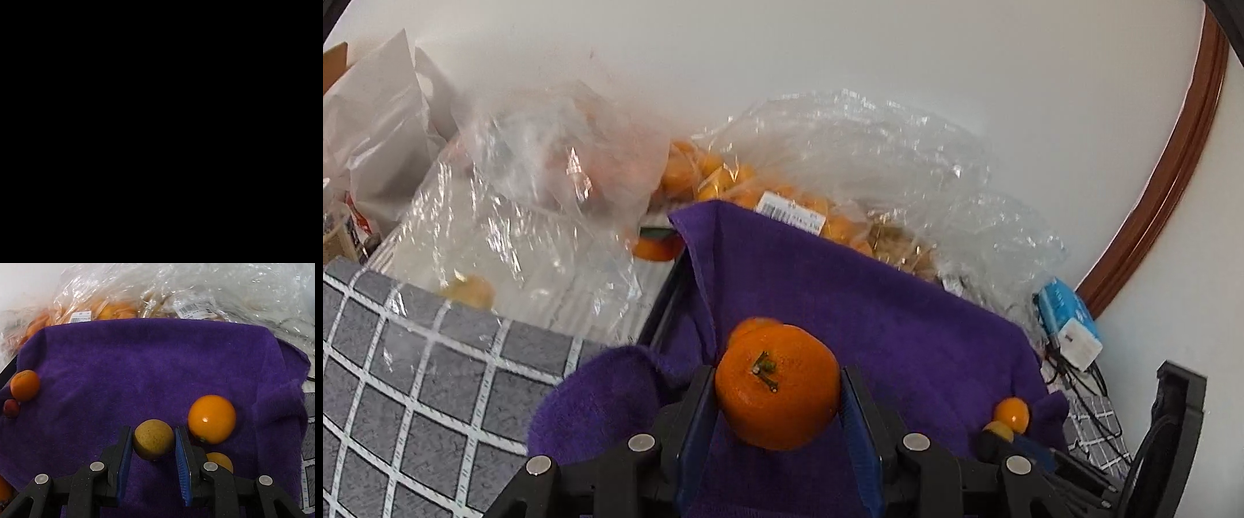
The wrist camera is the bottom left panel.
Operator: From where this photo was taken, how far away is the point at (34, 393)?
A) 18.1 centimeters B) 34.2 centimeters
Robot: A)
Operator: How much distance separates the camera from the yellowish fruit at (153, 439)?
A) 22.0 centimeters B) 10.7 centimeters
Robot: B)
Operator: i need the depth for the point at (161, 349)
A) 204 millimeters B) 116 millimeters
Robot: A)
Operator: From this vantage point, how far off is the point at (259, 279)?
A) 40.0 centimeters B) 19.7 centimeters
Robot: B)
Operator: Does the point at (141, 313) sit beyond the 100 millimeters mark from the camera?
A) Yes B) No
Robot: A)
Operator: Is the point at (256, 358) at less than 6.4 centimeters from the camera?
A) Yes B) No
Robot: B)
